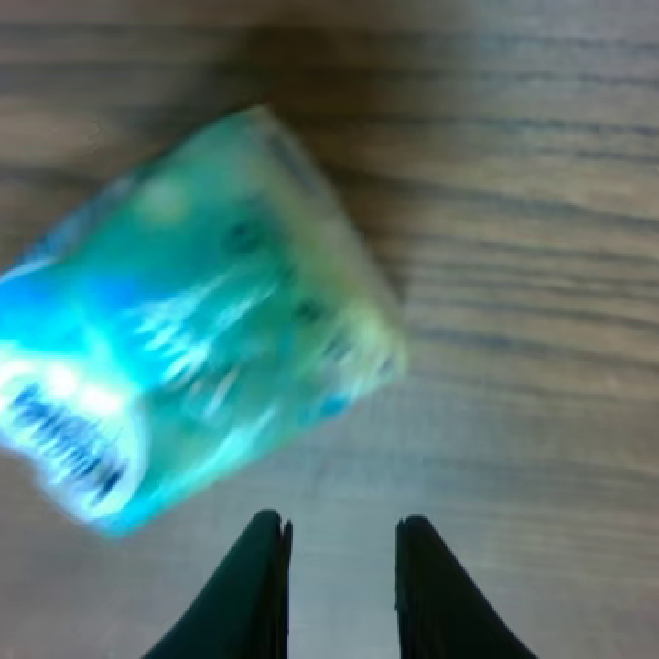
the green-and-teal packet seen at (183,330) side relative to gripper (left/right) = left
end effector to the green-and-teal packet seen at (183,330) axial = 0.6 centimeters
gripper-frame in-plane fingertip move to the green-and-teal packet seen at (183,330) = left: 2.5 centimeters and up: 3.5 centimeters
